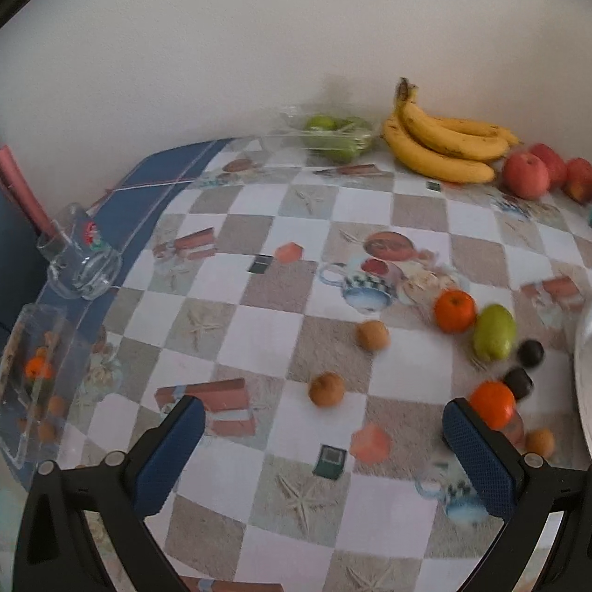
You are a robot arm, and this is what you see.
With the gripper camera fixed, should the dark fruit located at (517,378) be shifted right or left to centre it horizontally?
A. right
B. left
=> B.
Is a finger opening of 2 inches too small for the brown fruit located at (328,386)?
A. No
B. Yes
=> A.
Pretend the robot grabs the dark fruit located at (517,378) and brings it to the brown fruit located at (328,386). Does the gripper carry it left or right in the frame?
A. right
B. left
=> B.
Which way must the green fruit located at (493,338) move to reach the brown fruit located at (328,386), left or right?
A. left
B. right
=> A.
